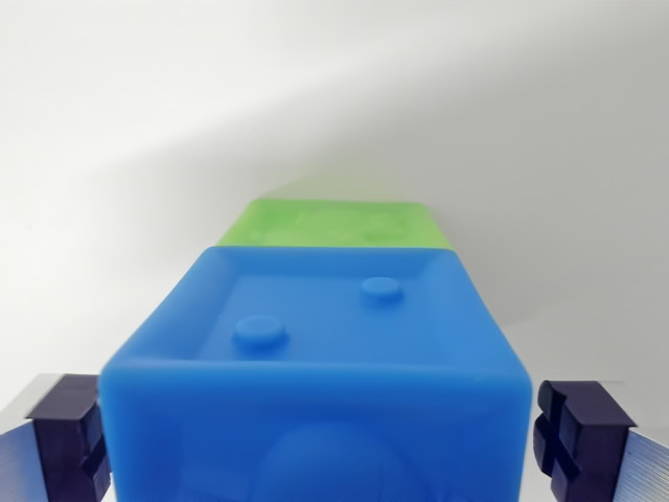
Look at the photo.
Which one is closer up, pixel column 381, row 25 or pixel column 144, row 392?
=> pixel column 144, row 392
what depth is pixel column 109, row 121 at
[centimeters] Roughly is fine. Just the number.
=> 15
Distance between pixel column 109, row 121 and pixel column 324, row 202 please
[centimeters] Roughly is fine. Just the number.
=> 7
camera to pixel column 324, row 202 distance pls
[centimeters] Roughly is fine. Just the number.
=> 16
